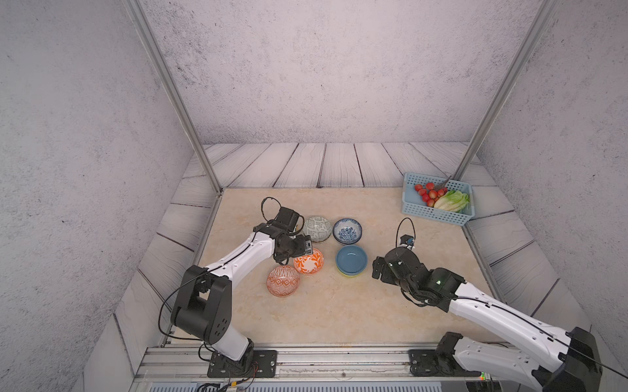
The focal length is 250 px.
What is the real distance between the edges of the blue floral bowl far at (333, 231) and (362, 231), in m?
0.122
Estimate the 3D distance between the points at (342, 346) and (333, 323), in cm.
7.3
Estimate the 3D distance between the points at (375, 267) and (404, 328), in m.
0.274
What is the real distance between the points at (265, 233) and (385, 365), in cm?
55.2
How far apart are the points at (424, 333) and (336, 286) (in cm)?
32.3
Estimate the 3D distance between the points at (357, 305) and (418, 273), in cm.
35.3
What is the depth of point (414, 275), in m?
0.578
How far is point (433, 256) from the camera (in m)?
0.998
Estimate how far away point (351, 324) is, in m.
0.826
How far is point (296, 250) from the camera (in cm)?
79.4
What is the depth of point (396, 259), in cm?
58.7
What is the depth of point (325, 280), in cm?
92.5
